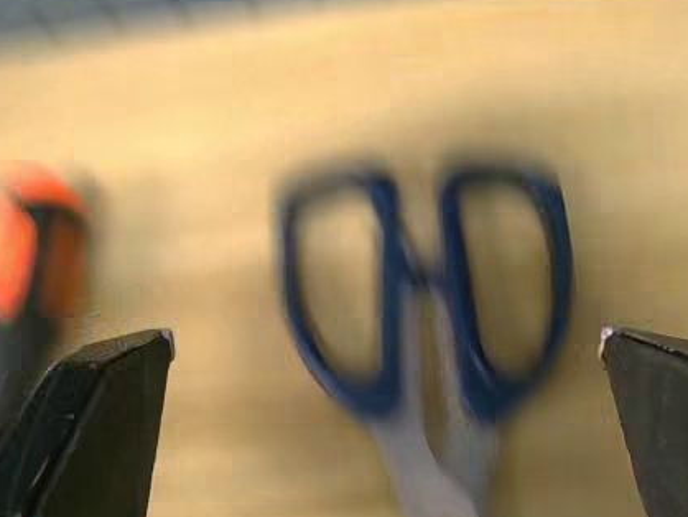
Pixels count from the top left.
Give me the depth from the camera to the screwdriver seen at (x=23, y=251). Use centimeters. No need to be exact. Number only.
17

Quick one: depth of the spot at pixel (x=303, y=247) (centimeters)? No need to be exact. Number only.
19

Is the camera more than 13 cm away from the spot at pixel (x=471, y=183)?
Yes.

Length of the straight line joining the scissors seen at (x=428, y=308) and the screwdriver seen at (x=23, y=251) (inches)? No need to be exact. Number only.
4

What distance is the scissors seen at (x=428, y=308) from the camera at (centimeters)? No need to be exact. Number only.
18

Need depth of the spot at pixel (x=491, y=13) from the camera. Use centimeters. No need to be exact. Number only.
23

